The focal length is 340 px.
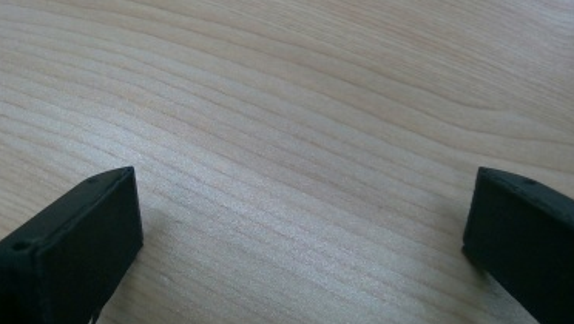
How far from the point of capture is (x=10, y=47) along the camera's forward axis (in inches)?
4.92

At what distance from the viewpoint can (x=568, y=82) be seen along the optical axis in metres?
0.126

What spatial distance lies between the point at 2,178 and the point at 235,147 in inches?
2.92

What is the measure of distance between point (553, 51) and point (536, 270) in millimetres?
106

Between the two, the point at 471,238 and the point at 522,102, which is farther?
the point at 522,102

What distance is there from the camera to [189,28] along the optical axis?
0.434ft

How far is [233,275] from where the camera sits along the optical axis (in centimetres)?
9.3

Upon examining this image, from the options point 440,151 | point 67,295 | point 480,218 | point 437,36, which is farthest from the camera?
point 437,36

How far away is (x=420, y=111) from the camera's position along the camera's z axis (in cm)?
11.9

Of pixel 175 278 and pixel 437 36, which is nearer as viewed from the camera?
pixel 175 278

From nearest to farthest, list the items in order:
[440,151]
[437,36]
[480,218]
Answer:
[480,218] < [440,151] < [437,36]

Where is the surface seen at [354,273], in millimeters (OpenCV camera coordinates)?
(19, 31, 96)

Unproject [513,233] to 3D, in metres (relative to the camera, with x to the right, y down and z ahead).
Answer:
(0.048, 0.015, 0.073)

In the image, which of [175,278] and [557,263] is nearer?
[557,263]

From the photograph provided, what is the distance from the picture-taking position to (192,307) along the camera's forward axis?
8.9cm

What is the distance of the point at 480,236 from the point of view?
0.270ft

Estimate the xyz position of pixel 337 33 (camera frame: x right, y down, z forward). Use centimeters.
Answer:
(2.0, -5.1, 13.4)

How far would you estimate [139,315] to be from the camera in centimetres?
8.7

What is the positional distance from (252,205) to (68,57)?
0.306ft

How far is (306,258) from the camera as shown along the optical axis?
3.80 inches

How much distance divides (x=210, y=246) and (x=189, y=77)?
6.2cm

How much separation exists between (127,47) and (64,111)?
0.113 feet

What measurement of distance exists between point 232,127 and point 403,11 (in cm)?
8.8
